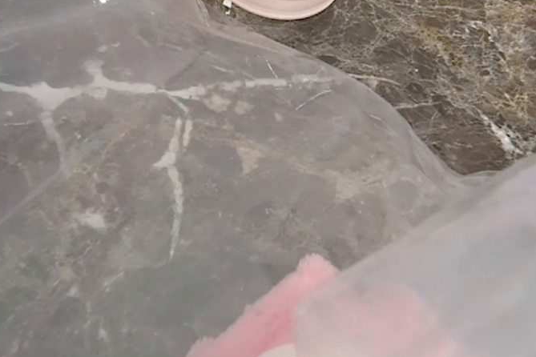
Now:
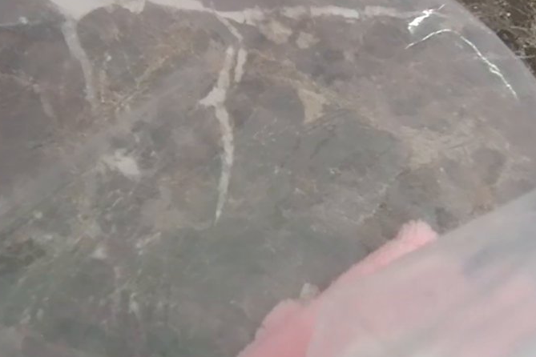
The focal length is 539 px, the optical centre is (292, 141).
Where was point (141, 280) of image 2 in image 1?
[108, 312]
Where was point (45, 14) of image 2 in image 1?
[26, 107]
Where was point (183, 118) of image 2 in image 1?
[140, 178]
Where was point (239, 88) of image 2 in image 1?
[187, 151]
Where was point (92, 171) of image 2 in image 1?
[66, 227]
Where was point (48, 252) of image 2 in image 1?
[31, 294]
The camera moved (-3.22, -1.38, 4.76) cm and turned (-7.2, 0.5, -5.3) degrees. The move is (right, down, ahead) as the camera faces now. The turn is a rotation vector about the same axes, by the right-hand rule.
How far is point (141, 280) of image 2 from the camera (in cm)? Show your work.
In image 1: (108, 312)
Lens distortion: small, but non-square pixels can throw off triangulation
Depth by eye: about 18.6 cm
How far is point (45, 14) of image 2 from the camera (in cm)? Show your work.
In image 1: (26, 107)
Lens distortion: small, but non-square pixels can throw off triangulation
Depth by eye: about 21.1 cm
